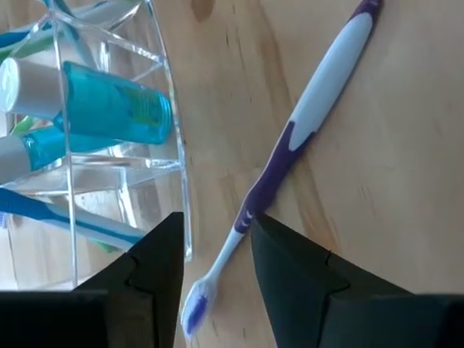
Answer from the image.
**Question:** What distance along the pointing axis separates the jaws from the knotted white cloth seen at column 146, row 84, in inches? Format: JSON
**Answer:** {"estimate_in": null}

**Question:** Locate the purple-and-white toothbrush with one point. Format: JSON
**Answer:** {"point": [300, 135]}

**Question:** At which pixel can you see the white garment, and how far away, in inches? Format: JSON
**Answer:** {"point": null, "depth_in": null}

